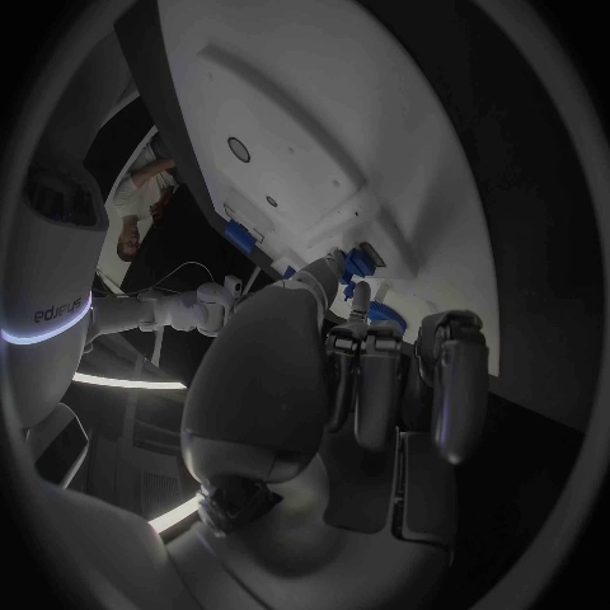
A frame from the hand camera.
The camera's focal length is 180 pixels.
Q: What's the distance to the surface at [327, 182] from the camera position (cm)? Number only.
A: 9.3
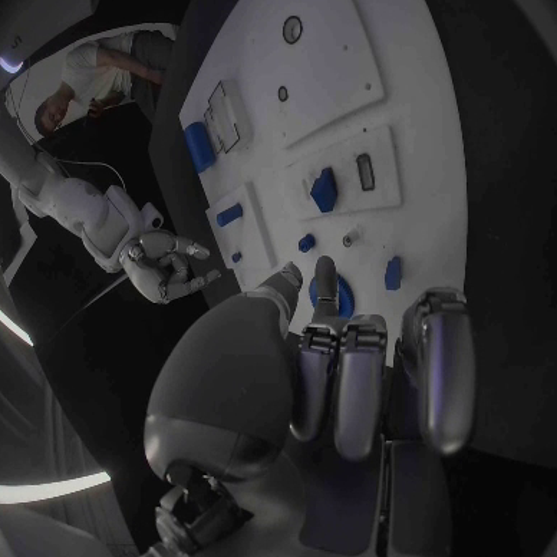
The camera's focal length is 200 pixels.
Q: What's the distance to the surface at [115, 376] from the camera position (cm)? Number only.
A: 70.7
